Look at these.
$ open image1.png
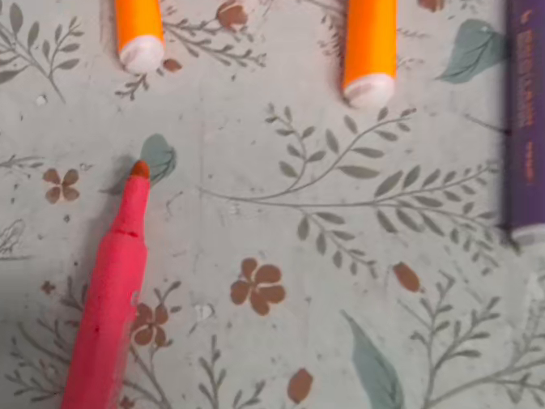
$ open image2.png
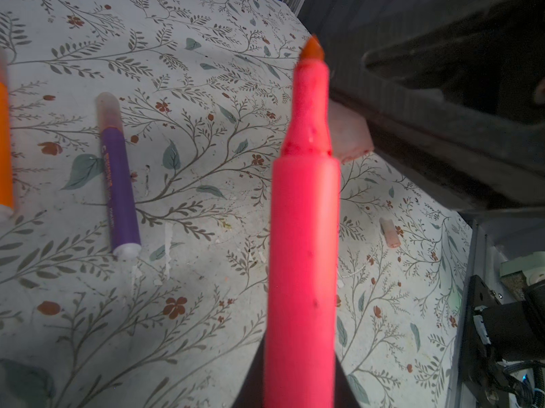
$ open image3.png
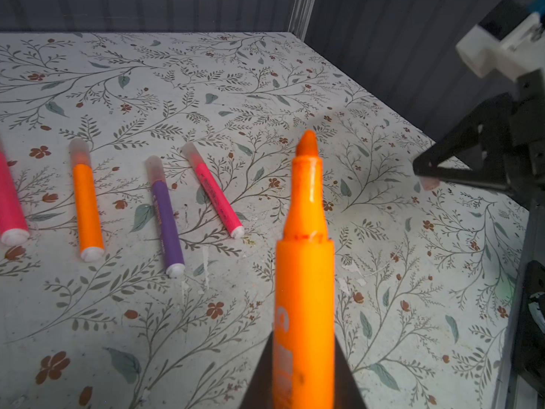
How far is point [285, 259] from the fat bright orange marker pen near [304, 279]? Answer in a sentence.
A straight line from point [285, 259] to the fat bright orange marker pen near [304, 279] would be 6 mm long.
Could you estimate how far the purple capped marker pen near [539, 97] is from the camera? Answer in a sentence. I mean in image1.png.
The z-distance from the camera to the purple capped marker pen near [539, 97] is 224 mm.
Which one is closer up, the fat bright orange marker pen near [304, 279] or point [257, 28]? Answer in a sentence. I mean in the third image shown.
In the comparison between the fat bright orange marker pen near [304, 279] and point [257, 28], the closer to the camera is the fat bright orange marker pen near [304, 279].
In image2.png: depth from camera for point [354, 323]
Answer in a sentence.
The z-distance from the camera to point [354, 323] is 219 mm.
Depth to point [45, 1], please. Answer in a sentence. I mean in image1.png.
Point [45, 1] is at a depth of 183 mm.
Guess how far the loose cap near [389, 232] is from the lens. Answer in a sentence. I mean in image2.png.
The range from the camera to the loose cap near [389, 232] is 319 mm.
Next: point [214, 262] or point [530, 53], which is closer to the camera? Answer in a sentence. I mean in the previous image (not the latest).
Depth-wise, of point [214, 262] and point [530, 53], the nearer is point [530, 53].
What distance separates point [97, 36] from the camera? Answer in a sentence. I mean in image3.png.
The estimated depth of point [97, 36] from the camera is 435 mm.
